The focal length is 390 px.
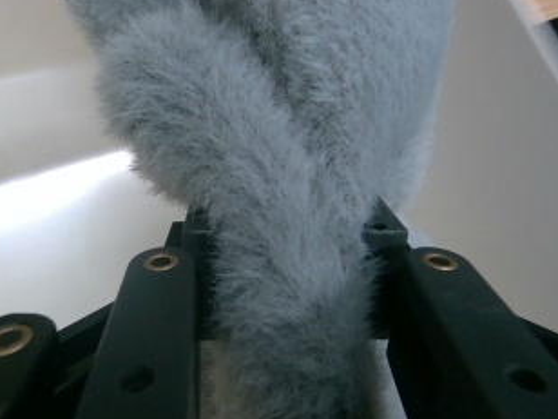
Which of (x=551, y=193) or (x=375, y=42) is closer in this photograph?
(x=375, y=42)

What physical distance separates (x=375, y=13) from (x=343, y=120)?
24mm

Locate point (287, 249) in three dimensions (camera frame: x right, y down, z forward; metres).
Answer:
(0.001, 0.008, 0.078)

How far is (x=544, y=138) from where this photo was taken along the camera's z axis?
0.363 metres

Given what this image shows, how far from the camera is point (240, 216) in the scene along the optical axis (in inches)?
3.16

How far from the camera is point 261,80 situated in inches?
3.37

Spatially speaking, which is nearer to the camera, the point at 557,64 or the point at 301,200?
the point at 301,200

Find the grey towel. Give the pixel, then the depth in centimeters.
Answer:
[285, 216], 7.9 centimeters

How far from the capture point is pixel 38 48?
0.650 feet

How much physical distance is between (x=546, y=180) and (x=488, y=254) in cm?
10.6

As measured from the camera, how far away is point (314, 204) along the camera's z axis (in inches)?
3.21

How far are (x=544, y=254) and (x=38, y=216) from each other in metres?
0.352

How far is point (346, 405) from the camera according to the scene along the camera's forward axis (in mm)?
75

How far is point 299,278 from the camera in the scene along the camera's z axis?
0.077 meters

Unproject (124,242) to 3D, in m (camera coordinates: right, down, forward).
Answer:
(-0.079, 0.017, 0.195)

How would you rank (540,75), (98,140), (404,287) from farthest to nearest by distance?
1. (540,75)
2. (98,140)
3. (404,287)

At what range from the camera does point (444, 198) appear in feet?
0.969

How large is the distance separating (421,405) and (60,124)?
20.5 cm
